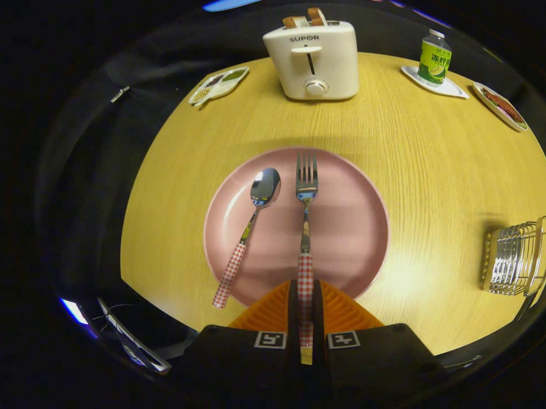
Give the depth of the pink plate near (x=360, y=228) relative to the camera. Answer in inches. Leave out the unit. 7.0
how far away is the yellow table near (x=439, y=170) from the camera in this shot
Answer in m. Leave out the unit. 0.166
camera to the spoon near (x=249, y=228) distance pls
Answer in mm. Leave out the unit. 215
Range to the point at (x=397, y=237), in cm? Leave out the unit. 16.7
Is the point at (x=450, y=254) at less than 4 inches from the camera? no
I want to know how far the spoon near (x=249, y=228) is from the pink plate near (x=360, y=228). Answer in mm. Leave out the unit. 124
